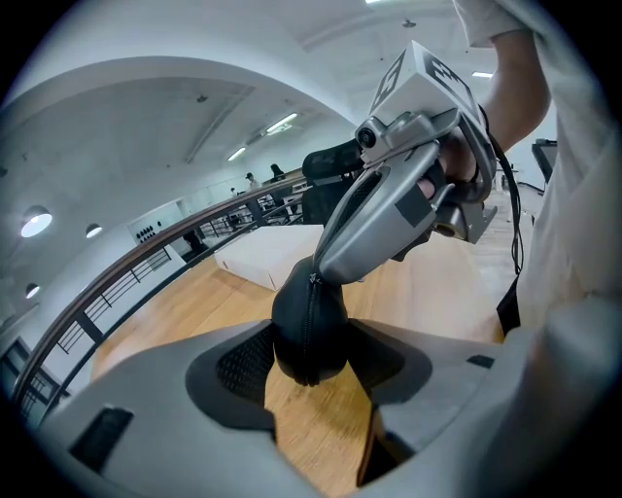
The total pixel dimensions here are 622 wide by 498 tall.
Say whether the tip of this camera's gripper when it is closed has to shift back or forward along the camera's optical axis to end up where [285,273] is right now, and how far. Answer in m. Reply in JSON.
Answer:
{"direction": "forward", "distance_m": 0.222}

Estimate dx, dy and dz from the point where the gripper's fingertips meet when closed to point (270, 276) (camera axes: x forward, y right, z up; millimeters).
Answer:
(191, -92, -5)

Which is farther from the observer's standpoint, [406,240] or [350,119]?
[350,119]

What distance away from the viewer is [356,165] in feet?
2.01

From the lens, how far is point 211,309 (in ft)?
1.02

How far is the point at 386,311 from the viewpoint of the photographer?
20.4cm

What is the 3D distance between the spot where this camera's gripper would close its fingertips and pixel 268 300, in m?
0.22

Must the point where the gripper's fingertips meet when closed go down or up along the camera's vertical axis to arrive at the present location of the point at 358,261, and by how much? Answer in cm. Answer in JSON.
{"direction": "up", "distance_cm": 4.7}

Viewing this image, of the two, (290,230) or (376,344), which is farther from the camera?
(290,230)

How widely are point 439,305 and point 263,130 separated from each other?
233.13 inches

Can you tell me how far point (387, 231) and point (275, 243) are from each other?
14.29 inches

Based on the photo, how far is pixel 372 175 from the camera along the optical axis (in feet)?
0.35

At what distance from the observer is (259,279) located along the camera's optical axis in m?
0.34

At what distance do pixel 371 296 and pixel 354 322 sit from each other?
0.519 feet

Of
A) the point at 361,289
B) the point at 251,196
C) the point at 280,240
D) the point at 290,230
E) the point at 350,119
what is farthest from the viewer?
the point at 350,119

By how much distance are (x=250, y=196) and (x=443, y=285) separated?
1.15 m

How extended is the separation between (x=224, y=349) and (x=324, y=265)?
7.1cm

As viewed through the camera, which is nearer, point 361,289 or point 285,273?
point 361,289

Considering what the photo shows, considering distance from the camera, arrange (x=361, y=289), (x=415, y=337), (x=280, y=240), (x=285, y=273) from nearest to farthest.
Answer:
(x=415, y=337) < (x=361, y=289) < (x=285, y=273) < (x=280, y=240)

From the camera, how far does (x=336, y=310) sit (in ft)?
0.34

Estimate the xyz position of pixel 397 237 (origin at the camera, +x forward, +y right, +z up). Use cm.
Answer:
(7.3, 4.7, 0.6)

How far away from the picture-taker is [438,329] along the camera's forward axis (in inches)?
5.86

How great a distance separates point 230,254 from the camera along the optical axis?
426 millimetres

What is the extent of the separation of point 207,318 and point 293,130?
5565mm

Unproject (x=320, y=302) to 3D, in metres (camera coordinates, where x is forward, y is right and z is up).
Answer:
(0.103, 0.007, -0.039)

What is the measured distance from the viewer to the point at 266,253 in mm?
364

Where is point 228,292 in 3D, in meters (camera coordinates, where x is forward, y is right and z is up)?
(0.360, -0.220, -0.117)
